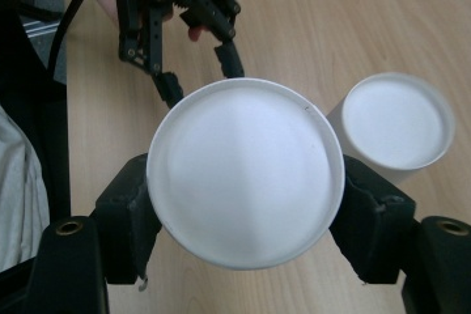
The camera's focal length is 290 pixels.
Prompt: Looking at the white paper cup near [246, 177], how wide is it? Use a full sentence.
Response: The estimated width of the white paper cup near [246, 177] is 5.4 centimeters.

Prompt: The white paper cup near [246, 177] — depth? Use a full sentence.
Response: The white paper cup near [246, 177] sits 8.1 centimeters from the camera.

